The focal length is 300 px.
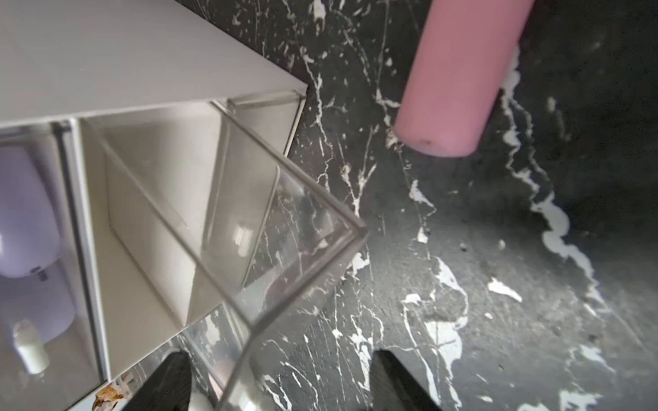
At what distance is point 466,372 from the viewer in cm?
14.4

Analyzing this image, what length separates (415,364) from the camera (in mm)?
158

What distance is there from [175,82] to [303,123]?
0.220 feet

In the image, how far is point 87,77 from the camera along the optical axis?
76 millimetres

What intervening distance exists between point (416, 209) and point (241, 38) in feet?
0.39

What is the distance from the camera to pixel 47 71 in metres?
0.07

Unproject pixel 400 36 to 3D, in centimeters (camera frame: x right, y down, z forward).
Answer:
(2.5, -5.8, 11.3)

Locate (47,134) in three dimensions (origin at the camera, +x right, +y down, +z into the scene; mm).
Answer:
(-69, -16, 62)

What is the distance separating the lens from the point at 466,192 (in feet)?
0.39

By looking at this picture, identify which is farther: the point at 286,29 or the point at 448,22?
the point at 286,29

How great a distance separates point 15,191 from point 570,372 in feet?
0.62

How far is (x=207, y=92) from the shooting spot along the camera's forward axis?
0.10 m

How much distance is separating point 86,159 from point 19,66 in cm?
3.1

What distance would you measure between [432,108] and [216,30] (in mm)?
125

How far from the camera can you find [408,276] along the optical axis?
0.473 feet

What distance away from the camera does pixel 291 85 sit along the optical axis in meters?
0.13

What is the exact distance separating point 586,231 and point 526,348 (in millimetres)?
48

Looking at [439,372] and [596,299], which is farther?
[439,372]

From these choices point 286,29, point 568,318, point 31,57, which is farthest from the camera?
point 286,29

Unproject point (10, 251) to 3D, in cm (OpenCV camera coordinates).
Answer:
(-10.0, 1.4, 7.9)

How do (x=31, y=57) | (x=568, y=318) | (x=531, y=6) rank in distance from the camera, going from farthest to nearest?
(x=568, y=318), (x=531, y=6), (x=31, y=57)

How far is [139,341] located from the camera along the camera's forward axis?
0.505 feet

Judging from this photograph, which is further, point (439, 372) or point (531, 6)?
point (439, 372)
